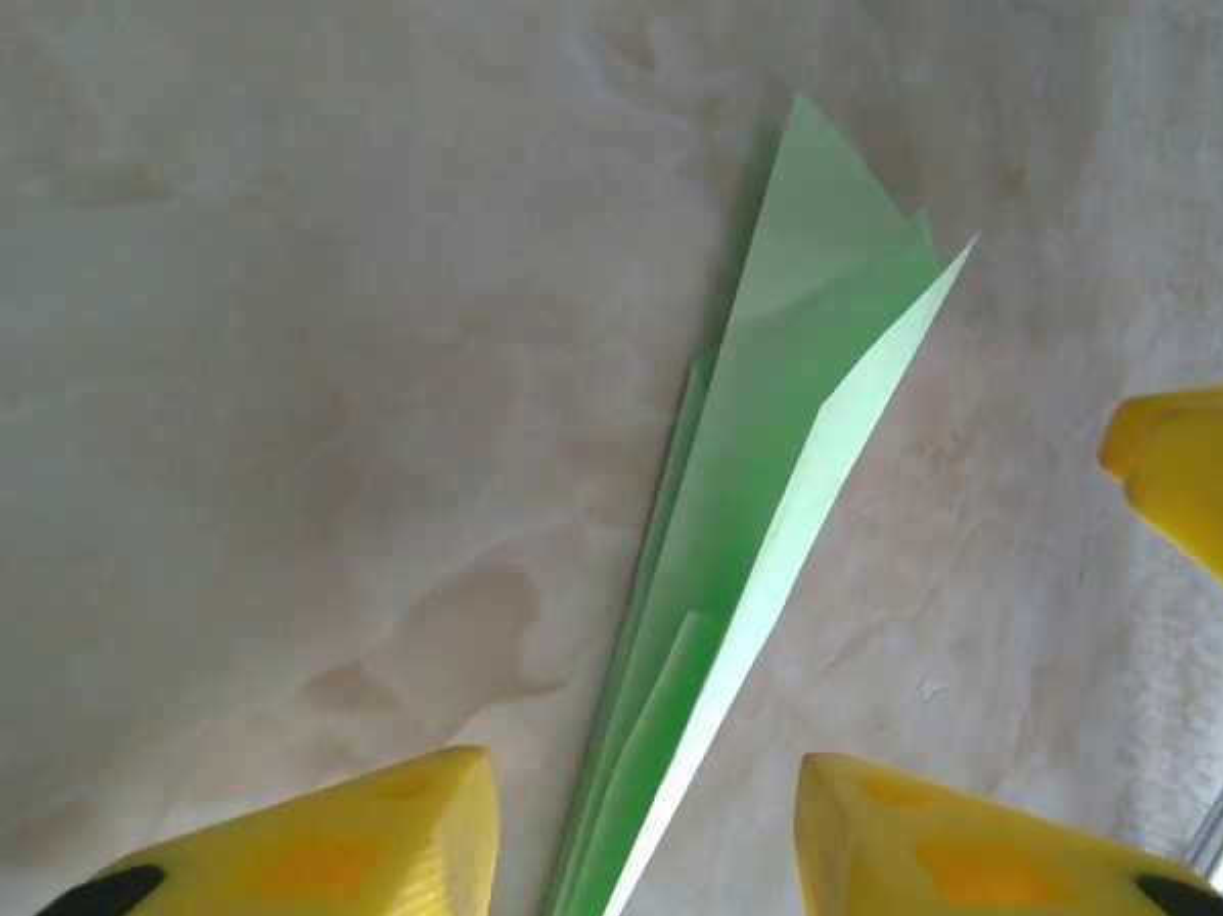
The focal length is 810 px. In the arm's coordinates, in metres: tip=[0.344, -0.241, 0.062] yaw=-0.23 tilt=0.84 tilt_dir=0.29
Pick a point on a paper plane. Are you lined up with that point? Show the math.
Paper plane: at (765, 571)
Where the gripper would land if it went straight down: (444, 696)
Offset right in the picture ≈ 0.075 m
Offset up in the picture ≈ 0.012 m
Picture right, in the arm's axes = (cos(yaw), sin(yaw)) = (cos(-0.23), sin(-0.23)) = (0.974, -0.228)
Picture up, in the arm's axes = (-sin(yaw), cos(yaw)) = (0.228, 0.974)
Move = offset right · picture right + offset up · picture up = 0.075 · (0.974, -0.228) + 0.012 · (0.228, 0.974) = (0.076, -0.005) m
Goal = tip + move = (0.344, -0.241) + (0.076, -0.005) = (0.420, -0.246) m
Length of the move = √(0.076² + (-0.005)²) = 0.076 m
Lined up (within 0.02 m)? 0.076 ≥ 0.02, so no
